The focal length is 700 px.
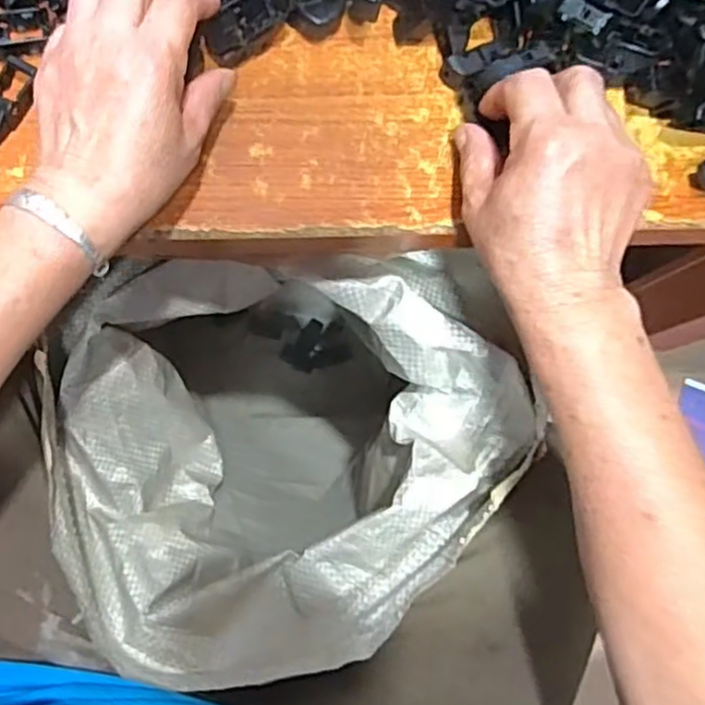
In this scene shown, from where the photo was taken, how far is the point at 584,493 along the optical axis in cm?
35.7

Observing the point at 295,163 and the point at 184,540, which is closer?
the point at 295,163

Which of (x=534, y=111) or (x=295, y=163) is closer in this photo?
(x=534, y=111)

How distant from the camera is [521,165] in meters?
0.356

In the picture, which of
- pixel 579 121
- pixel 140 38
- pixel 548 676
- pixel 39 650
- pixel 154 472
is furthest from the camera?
pixel 154 472

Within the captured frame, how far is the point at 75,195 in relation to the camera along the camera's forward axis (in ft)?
1.038

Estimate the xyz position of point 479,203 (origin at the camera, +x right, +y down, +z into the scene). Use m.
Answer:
(0.062, -0.078, 0.382)

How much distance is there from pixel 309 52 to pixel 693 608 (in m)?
0.353

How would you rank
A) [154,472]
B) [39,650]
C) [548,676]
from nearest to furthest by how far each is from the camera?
1. [39,650]
2. [548,676]
3. [154,472]

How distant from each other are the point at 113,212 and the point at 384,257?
0.721 ft

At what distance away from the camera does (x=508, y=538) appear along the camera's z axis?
49.4cm

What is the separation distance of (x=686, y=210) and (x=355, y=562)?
0.299 m

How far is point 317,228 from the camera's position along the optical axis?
409 mm

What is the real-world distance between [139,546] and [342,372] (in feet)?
1.730

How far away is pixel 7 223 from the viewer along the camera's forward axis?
12.20 inches

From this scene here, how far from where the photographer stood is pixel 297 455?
852 mm

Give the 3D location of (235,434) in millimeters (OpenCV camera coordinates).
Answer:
(-151, 102, 860)

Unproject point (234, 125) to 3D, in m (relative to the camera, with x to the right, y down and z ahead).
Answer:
(-0.073, -0.137, 0.415)

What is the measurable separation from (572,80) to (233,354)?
658 mm

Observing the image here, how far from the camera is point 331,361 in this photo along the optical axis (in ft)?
3.232

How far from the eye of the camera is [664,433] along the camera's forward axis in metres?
0.350

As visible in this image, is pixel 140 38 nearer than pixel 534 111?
Yes

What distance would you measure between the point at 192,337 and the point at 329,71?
0.574 meters
